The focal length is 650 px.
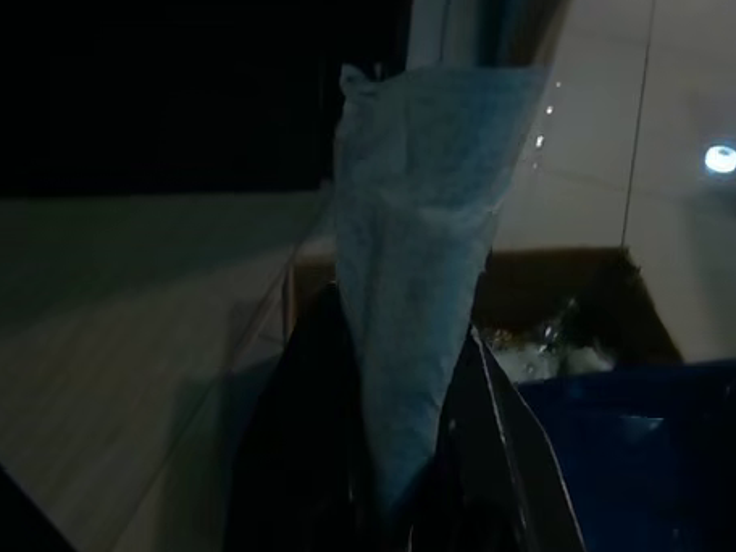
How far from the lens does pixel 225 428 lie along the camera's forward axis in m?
0.90

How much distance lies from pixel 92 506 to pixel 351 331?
88.3cm

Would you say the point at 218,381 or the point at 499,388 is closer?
the point at 499,388

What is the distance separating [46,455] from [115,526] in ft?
0.46

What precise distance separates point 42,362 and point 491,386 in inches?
39.22

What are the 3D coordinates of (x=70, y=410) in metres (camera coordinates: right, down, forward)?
(-0.417, 0.189, 0.891)

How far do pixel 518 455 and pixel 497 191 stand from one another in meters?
0.03

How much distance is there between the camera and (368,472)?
71mm

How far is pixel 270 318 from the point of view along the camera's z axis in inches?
39.68

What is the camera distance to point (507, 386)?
7.6 centimetres

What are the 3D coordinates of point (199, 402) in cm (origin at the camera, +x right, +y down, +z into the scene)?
(-24.0, 17.9, 91.3)

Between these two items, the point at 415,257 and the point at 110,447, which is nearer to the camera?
the point at 415,257

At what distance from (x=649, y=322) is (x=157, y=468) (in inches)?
26.30

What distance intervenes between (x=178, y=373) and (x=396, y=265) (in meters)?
0.93

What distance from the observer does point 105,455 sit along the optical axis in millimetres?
861

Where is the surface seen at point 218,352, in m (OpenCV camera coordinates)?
(-0.224, 0.114, 0.961)

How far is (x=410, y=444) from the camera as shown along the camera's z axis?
0.07 metres

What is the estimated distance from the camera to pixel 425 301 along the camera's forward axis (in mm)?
63

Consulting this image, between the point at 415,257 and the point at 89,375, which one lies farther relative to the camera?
the point at 89,375

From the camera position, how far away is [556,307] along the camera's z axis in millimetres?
930

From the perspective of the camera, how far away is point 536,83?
0.206 feet
